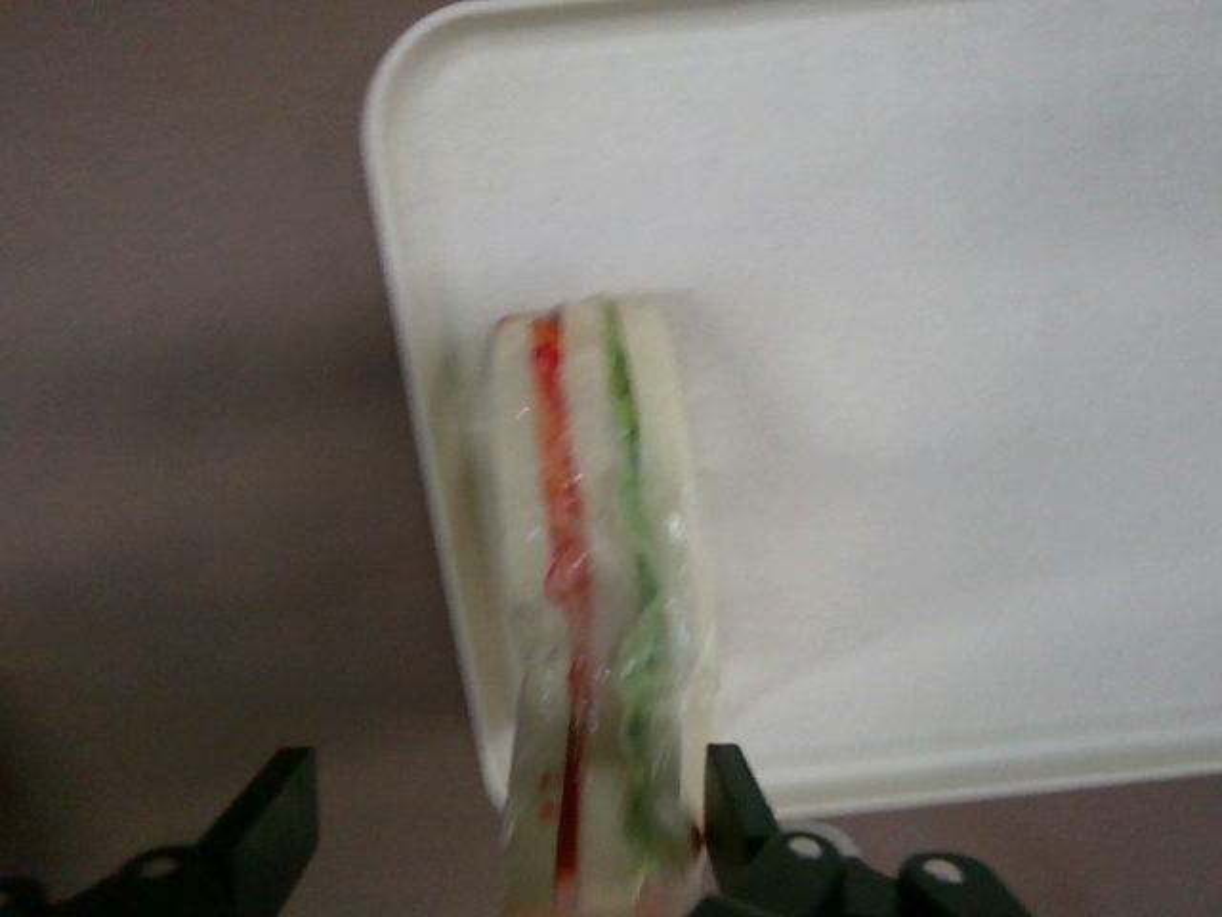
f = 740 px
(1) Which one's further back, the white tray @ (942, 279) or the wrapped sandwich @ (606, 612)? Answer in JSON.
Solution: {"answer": "white tray"}
